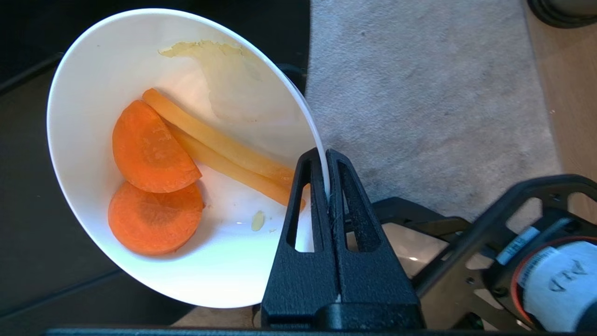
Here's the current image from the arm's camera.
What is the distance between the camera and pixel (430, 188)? 797 mm
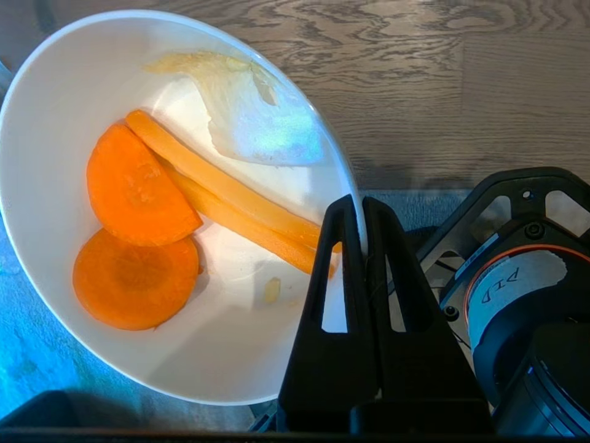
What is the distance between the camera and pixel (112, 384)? 1128 mm
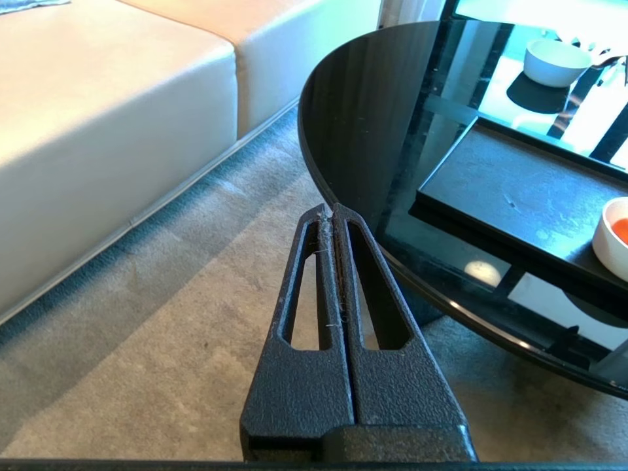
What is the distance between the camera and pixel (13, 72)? 732 mm
